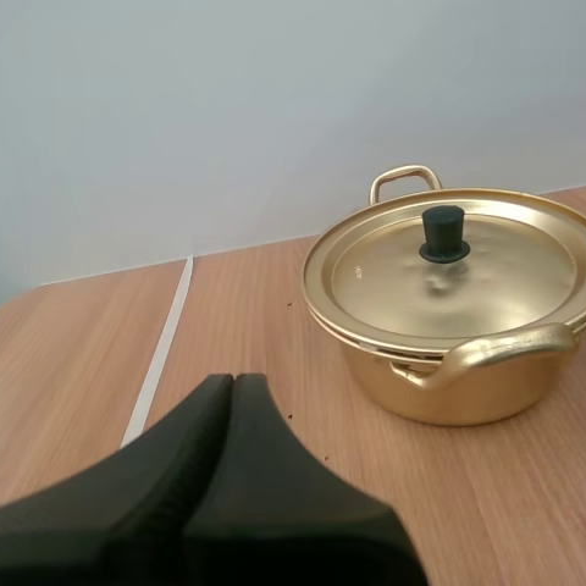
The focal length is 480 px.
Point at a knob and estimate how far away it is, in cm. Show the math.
Location: (443, 233)
Edges: (444, 205), (444, 263)
Size in pixels = 263 - 205 = 58 px
Physical size ≈ 3.2 cm
Depth = focal length * physical size / size in pixels = 480 * 3.2 / 58 = 26.5 cm
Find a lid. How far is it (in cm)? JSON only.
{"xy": [493, 275], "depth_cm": 24.8}
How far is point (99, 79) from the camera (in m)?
0.409
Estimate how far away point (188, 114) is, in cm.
42.7
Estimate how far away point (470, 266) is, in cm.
25.6
